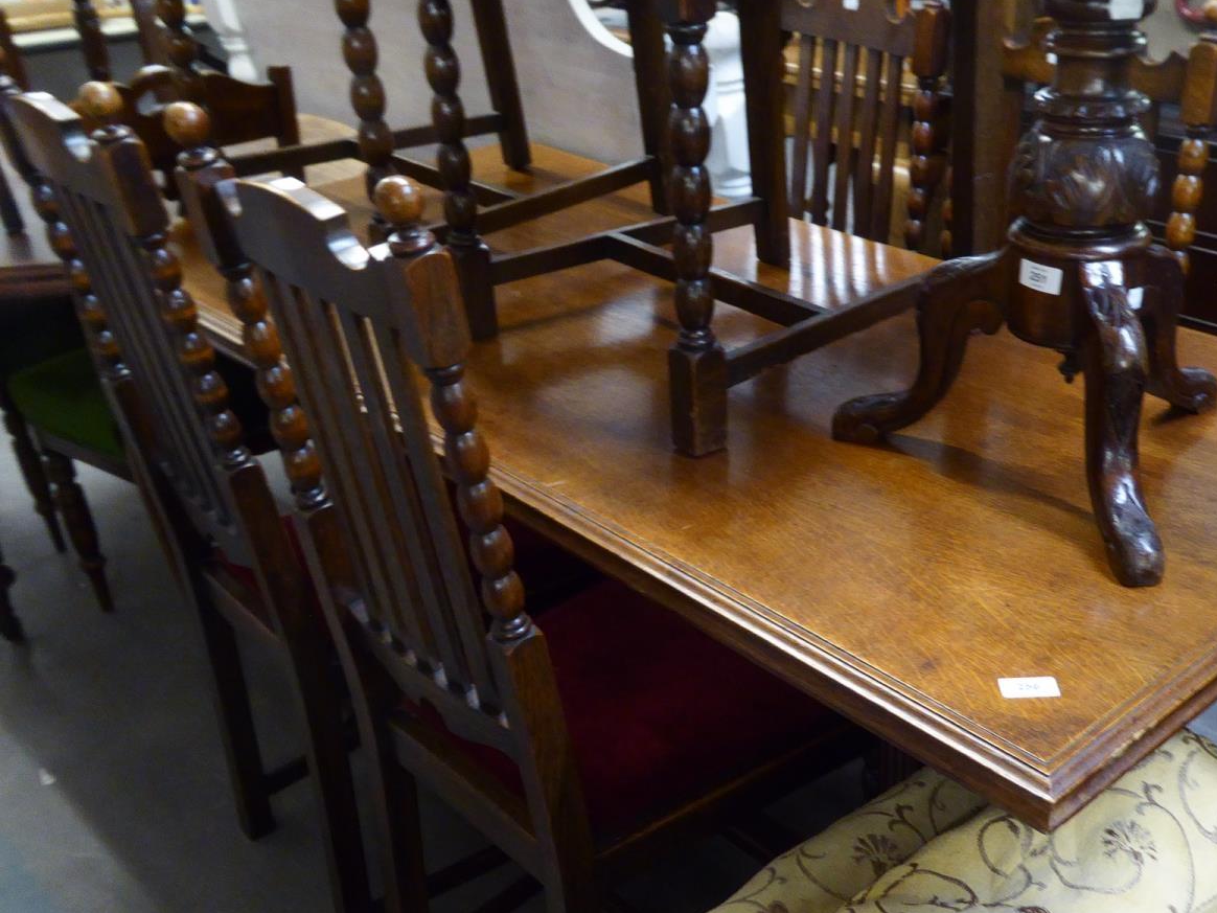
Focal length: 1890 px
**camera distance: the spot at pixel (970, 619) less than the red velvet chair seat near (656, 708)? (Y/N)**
Y

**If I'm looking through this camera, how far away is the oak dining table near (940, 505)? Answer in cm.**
Maybe 162.3 cm.

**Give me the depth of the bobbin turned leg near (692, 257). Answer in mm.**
Roughly 1625 mm.

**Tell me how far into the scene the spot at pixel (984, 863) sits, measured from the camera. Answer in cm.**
147.4 cm.

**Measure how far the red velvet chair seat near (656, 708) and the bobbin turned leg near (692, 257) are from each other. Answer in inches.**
Somewhere around 17.0 in.

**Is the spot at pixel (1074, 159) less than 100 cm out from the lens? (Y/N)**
N

